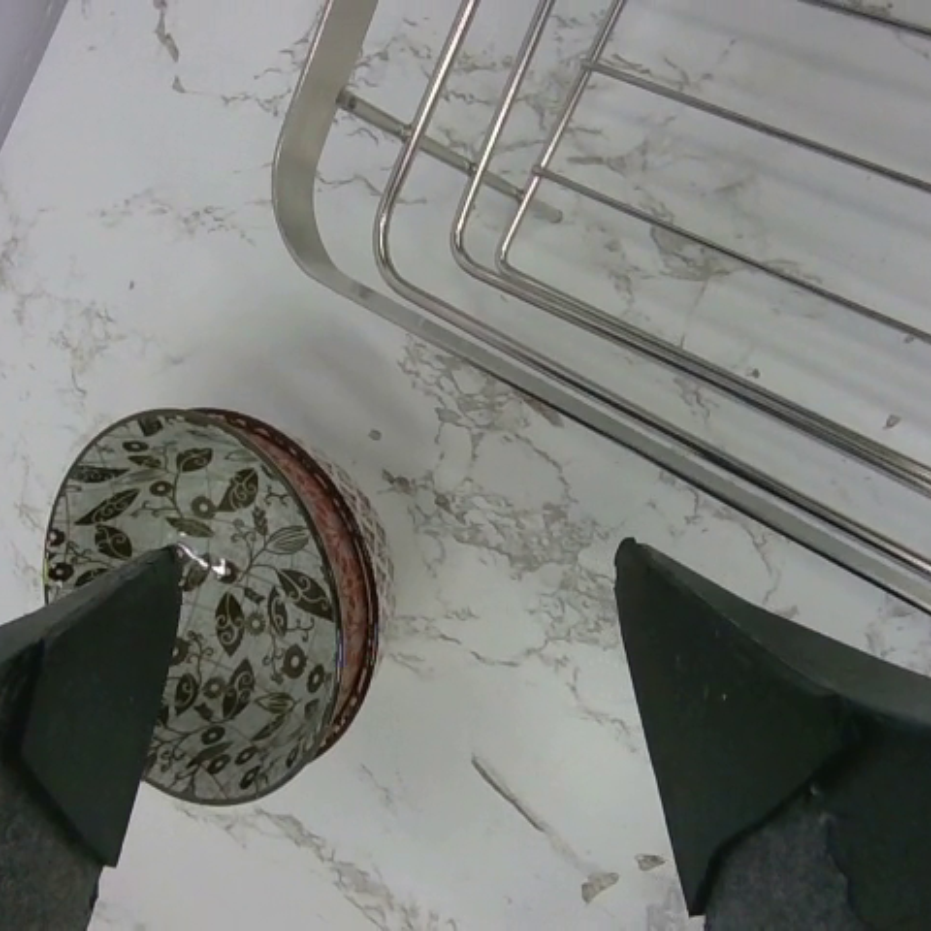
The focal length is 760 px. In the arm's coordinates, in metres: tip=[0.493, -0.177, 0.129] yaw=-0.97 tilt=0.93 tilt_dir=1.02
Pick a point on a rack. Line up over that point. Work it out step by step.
Rack: pixel (895, 563)
Where the gripper would land: (562, 507)
Gap right in the picture: about 0.093 m
Gap up in the picture: about -0.011 m
Picture right, in the arm's axes = (cos(yaw), sin(yaw)) = (cos(-0.97), sin(-0.97)) = (0.565, -0.825)
Picture up, in the arm's axes = (-sin(yaw), cos(yaw)) = (0.825, 0.565)
Move = gap right * picture right + gap up * picture up = 0.093 * (0.565, -0.825) + (-0.011) * (0.825, 0.565) = (0.043, -0.083) m
Target = tip + move = (0.493, -0.177) + (0.043, -0.083) = (0.536, -0.260) m
Distance to move = sqrt(0.043^2 + (-0.083)^2) = 0.093 m
Lined up to begin with (within 0.02 m)? 0.093 >= 0.02, so no
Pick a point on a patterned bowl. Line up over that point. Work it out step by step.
Patterned bowl: pixel (280, 534)
Where the gripper would land: (562, 507)
Gap right in the picture: about -0.089 m
Gap up in the picture: about -0.011 m
Picture right, in the arm's axes = (cos(yaw), sin(yaw)) = (cos(-0.97), sin(-0.97)) = (0.565, -0.825)
Picture up, in the arm's axes = (-sin(yaw), cos(yaw)) = (0.825, 0.565)
Move = gap right * picture right + gap up * picture up = -0.089 * (0.565, -0.825) + (-0.011) * (0.825, 0.565) = (-0.059, 0.067) m
Target = tip + move = (0.493, -0.177) + (-0.059, 0.067) = (0.434, -0.110) m
Distance to move = sqrt((-0.059)^2 + 0.067^2) = 0.089 m
Lined up to begin with (within 0.02 m)? 0.089 >= 0.02, so no
